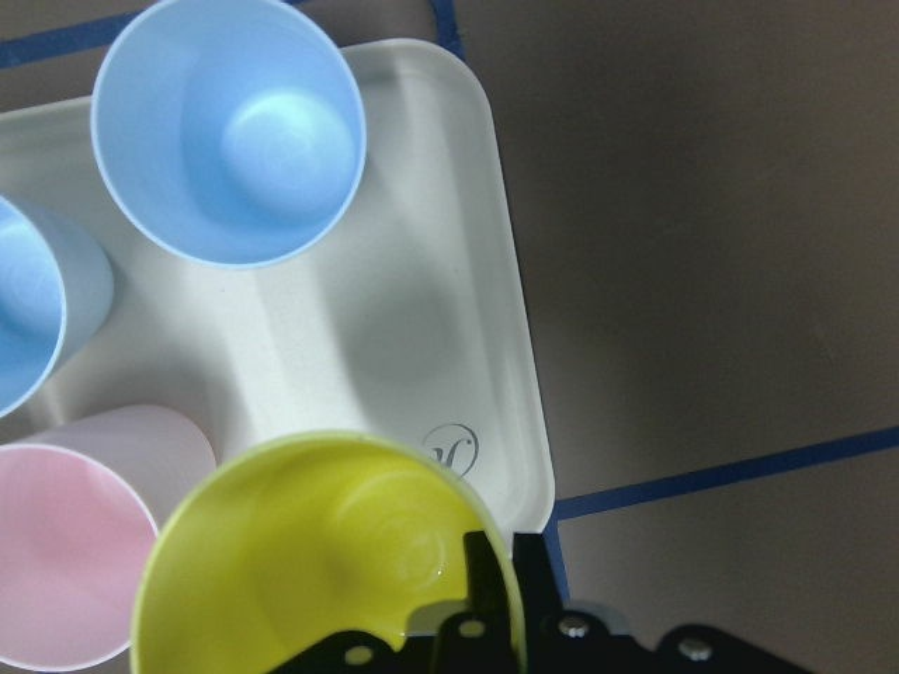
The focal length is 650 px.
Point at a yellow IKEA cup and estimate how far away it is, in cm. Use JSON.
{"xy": [323, 534], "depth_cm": 20.0}
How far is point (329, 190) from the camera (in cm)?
26.0
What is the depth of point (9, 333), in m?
0.257
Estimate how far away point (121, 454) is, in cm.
21.3
